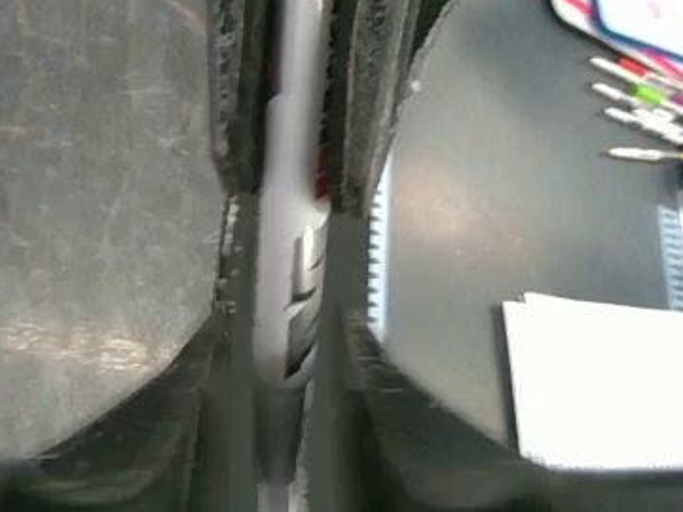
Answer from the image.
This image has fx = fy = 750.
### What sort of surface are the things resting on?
They are resting on a dark grey tabletop.

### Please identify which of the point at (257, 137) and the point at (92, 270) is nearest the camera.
point at (257, 137)

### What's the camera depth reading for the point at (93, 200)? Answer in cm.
43.3

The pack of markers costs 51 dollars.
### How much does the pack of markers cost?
The pack of markers costs 51 dollars.

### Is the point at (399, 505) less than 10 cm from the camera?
yes

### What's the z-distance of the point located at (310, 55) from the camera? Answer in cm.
9.6

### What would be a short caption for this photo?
Gripper above a desk with stationery

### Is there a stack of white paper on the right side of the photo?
Yes, there is.

